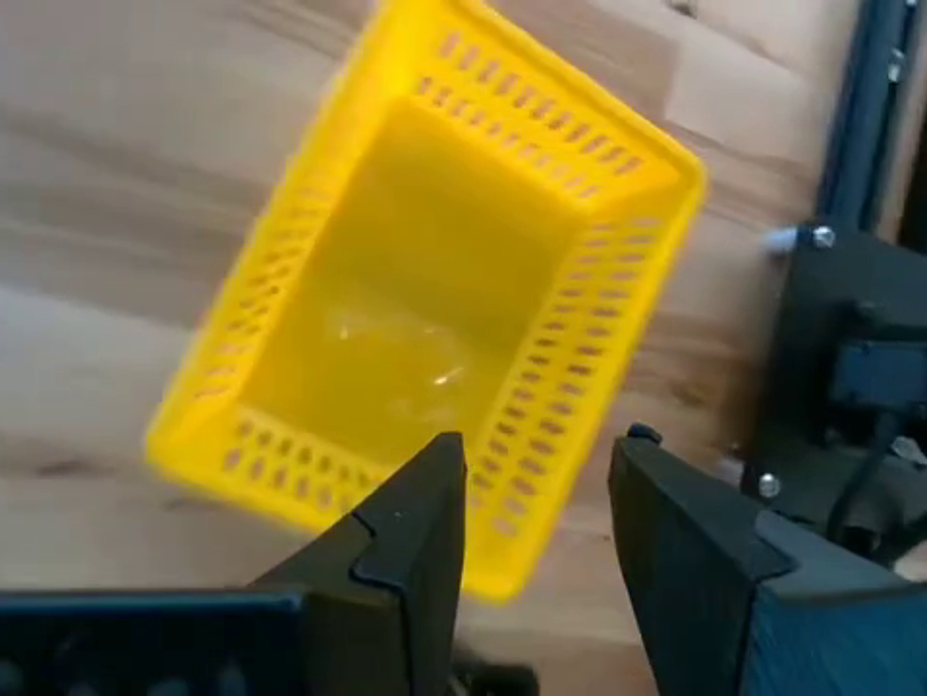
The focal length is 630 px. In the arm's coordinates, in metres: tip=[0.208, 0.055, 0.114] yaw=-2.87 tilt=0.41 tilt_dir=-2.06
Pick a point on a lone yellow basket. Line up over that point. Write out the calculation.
Lone yellow basket: pixel (431, 368)
Spot straight below the gripper: (409, 377)
Gap right in the picture ≈ 0.009 m
Gap up in the picture ≈ 0.003 m
Picture right, in the arm's axes = (cos(yaw), sin(yaw)) = (cos(-2.87), sin(-2.87)) = (-0.963, -0.268)
Picture up, in the arm's axes = (-sin(yaw), cos(yaw)) = (0.268, -0.963)
Move = gap right × picture right + gap up × picture up = 0.009 × (-0.963, -0.268) + 0.003 × (0.268, -0.963) = (-0.008, -0.005) m
New position = tip + move = (0.208, 0.055) + (-0.008, -0.005) = (0.200, 0.050) m
Distance to move = √((-0.008)² + (-0.005)²) = 0.009 m
Lined up before moving (within 0.02 m)? 0.009 < 0.02, so yes
